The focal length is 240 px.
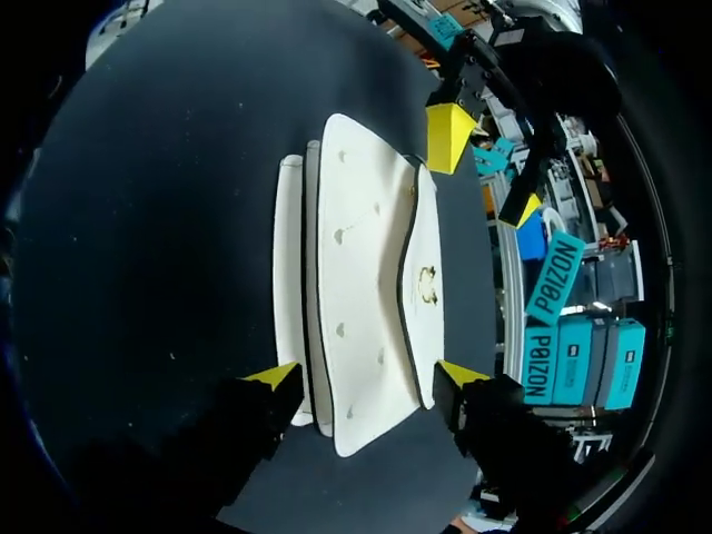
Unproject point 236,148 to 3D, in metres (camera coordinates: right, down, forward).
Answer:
(-0.095, -0.092, 0.131)

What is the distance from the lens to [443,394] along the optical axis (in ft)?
0.306

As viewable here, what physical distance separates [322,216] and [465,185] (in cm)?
40.1

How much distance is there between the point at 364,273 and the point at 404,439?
0.215 m

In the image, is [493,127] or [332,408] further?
[493,127]

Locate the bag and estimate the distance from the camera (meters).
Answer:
[367, 277], 0.132 meters

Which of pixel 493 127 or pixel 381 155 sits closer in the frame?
pixel 381 155

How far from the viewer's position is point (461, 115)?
100 millimetres

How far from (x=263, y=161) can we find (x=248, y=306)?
4.10 inches

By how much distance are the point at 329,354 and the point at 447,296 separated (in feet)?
0.763

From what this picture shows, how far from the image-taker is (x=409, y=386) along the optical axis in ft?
0.504

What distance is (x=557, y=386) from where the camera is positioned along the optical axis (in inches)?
25.90

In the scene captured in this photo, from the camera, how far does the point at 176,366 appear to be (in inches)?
3.77

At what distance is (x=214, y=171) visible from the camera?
12.0 centimetres

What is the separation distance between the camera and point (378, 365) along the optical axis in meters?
0.133

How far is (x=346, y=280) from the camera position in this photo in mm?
121

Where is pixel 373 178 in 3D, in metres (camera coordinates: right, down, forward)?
(0.003, -0.063, 0.142)
